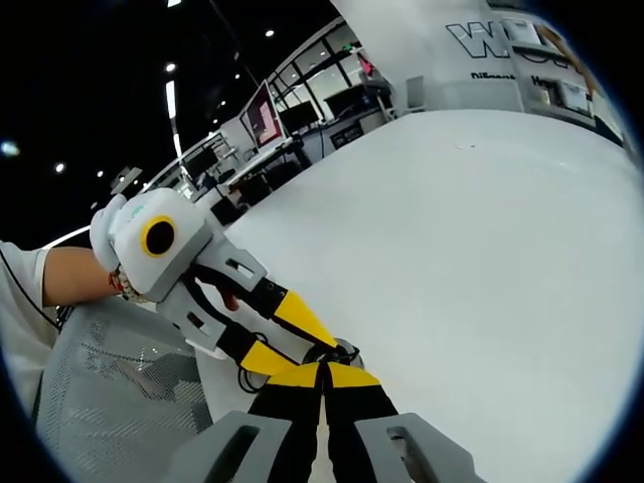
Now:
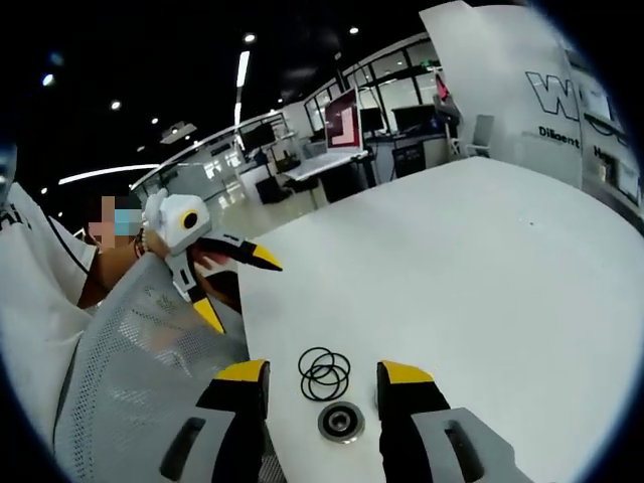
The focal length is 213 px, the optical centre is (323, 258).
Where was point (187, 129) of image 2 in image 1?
[133, 173]
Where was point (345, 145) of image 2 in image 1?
[271, 139]
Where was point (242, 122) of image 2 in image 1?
[184, 152]
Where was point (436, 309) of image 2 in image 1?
[375, 255]
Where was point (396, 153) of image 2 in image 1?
[335, 138]
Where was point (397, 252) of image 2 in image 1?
[328, 214]
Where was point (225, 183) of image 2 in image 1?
hidden
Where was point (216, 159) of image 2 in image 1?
hidden
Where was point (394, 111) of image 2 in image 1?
[327, 100]
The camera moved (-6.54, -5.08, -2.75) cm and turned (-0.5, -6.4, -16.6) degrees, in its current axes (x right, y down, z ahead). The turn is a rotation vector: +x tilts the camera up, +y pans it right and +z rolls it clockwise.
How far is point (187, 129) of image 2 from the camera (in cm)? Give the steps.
Same point in image 1: (133, 173)
Lens distortion: too large to triangulate
Depth by eye ≈ 333.1 cm
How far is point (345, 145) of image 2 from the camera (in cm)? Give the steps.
Same point in image 1: (271, 139)
Lens distortion: too large to triangulate
Depth by eye ≈ 72.5 cm
